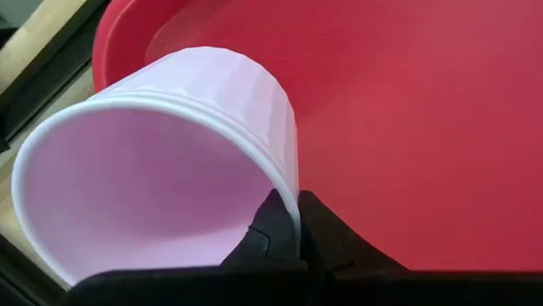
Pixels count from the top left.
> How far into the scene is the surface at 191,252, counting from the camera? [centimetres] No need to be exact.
13
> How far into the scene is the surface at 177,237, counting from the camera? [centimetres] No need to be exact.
13
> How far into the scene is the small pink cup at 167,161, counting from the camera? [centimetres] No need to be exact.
14
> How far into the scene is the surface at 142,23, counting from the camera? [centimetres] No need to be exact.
17
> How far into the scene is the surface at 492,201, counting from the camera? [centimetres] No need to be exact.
20
